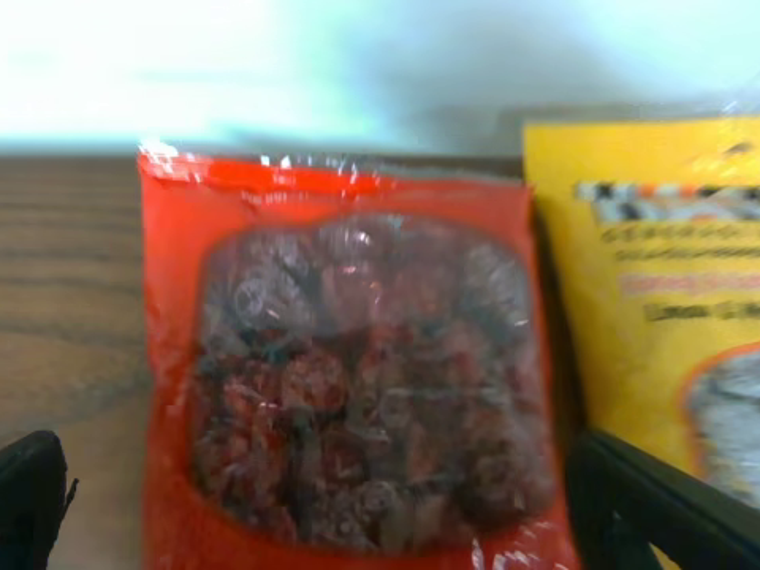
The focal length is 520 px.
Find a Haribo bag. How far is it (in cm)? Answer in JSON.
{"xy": [352, 453], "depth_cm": 10.3}
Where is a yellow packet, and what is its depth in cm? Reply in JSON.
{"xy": [680, 200], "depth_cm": 13.8}
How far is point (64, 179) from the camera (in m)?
0.163
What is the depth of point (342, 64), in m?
0.160
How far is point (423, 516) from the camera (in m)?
0.100
